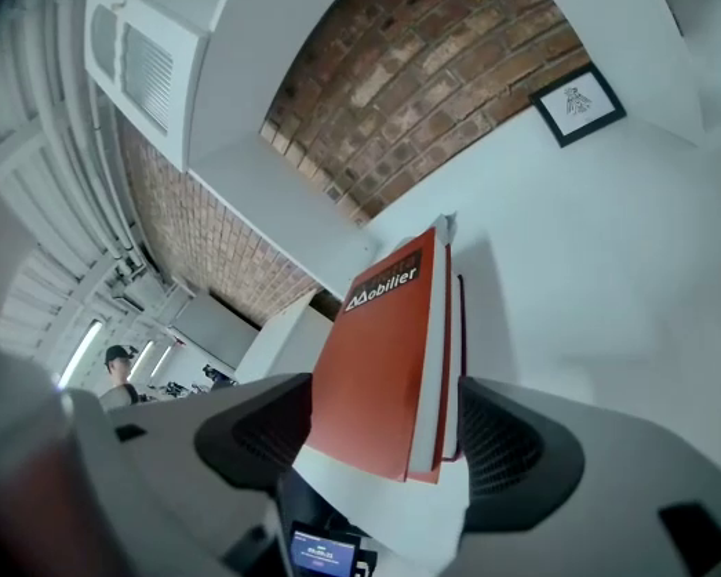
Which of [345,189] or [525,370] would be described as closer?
[525,370]

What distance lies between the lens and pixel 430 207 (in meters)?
0.449

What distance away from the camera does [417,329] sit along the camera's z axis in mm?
156

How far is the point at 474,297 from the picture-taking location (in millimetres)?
224

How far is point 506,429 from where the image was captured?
1.93 inches

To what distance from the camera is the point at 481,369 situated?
16.6cm

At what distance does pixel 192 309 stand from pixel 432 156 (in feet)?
7.889

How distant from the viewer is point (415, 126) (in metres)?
0.396

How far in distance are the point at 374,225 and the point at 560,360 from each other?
0.544 metres

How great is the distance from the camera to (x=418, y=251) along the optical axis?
22.6cm

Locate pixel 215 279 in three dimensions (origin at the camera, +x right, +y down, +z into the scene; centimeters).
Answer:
(-130.2, -6.7, 168.8)

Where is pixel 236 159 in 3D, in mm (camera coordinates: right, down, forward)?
(-312, -310, 422)

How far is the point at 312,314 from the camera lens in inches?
41.50

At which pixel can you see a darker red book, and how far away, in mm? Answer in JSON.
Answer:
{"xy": [459, 344], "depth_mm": 194}

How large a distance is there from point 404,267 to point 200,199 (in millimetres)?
1213

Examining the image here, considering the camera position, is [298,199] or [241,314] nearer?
[298,199]

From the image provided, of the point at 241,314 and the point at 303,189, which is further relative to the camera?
the point at 241,314

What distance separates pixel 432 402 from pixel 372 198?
0.588 m
